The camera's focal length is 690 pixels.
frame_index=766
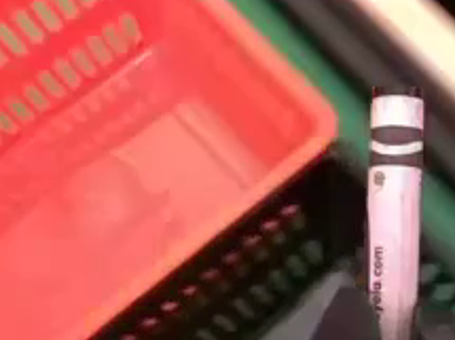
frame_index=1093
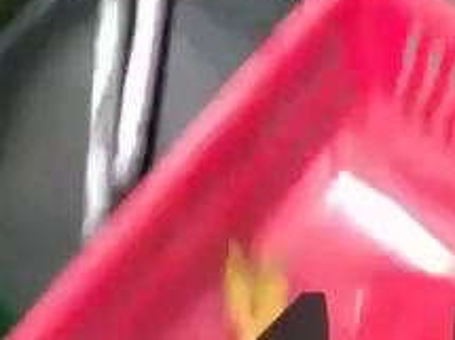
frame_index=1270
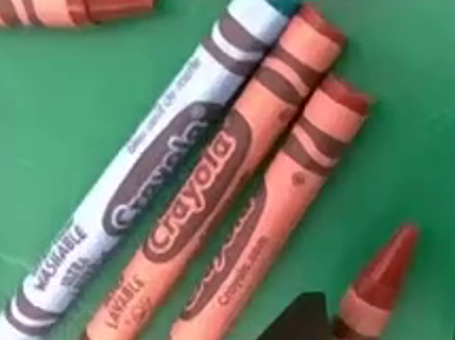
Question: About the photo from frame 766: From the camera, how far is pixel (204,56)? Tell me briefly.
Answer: Somewhere near 23.2 centimeters.

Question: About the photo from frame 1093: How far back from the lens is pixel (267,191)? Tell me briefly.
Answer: Looks like 18.6 centimeters.

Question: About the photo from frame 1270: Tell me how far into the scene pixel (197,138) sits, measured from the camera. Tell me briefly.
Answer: 11.3 centimeters, roughly.

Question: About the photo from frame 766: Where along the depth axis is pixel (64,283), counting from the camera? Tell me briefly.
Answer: Its depth is about 23.9 centimeters.

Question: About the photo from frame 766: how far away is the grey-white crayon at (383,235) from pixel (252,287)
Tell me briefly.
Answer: Estimated: 10.2 centimeters.

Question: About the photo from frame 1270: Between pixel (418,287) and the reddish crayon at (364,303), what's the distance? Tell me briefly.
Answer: About 1.1 centimeters apart.

